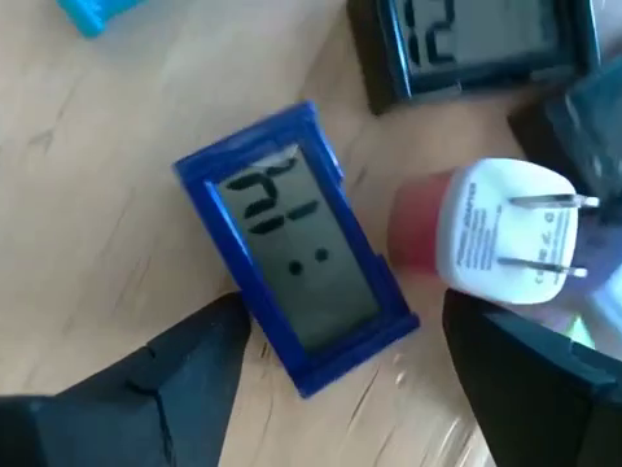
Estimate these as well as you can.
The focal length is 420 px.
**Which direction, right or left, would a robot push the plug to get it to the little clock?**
left

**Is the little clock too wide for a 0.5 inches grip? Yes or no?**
Yes

